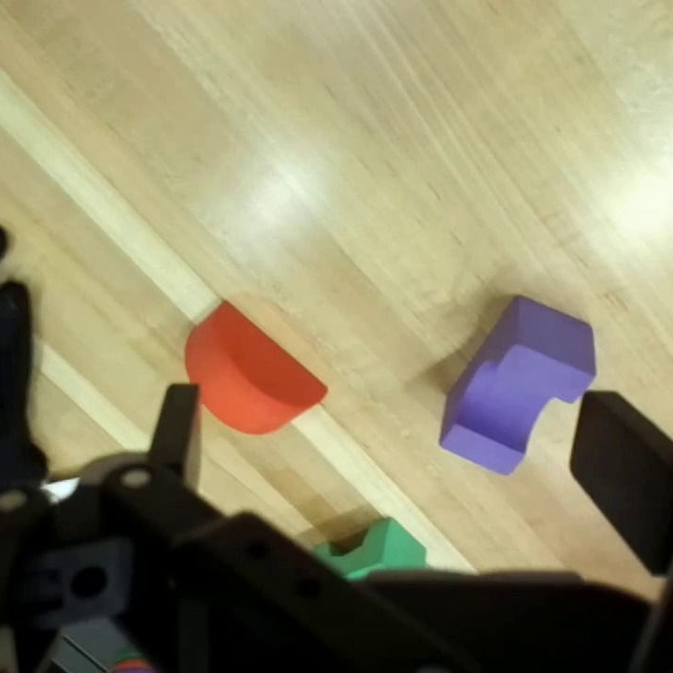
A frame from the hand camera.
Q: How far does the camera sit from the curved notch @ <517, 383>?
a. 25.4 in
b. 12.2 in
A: b
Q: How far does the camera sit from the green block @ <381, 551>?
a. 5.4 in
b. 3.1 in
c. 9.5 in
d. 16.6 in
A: d
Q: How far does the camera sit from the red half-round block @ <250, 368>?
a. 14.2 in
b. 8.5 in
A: a
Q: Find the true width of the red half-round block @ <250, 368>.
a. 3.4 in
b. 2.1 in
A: b
